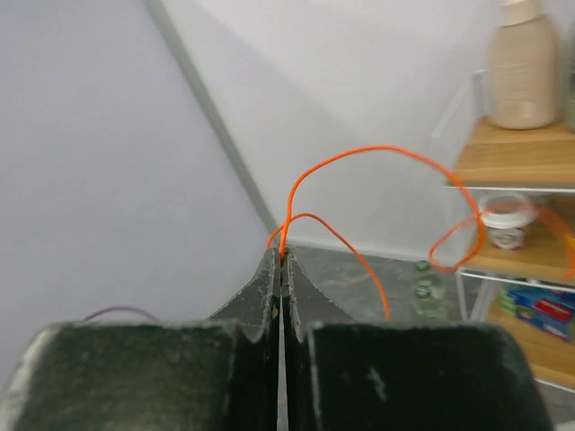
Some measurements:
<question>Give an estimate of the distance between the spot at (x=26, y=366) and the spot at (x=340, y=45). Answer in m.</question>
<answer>It comes to 0.766 m.</answer>
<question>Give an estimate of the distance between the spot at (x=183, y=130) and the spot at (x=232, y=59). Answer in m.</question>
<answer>It comes to 0.233 m.</answer>
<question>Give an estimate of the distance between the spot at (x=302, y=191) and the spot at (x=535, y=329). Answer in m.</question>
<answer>It comes to 0.644 m.</answer>
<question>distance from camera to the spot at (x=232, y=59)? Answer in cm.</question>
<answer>The camera is 87.0 cm from the spot at (x=232, y=59).</answer>
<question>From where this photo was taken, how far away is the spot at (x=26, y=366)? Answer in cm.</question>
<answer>3.2 cm.</answer>
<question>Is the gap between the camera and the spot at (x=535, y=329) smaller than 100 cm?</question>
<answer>Yes</answer>
